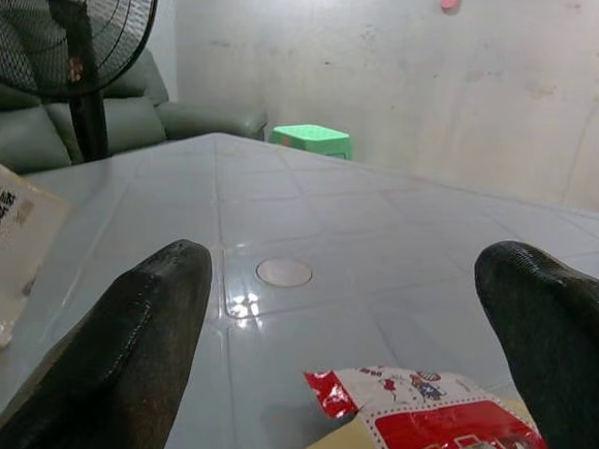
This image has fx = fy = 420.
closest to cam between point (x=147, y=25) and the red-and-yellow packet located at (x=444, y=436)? the red-and-yellow packet located at (x=444, y=436)
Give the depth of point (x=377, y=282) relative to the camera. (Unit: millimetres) 363 mm
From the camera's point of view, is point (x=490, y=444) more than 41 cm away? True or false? false
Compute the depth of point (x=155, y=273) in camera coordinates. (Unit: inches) 3.0 in
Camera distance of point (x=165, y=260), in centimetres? 8.4 cm
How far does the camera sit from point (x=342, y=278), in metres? 0.366 m
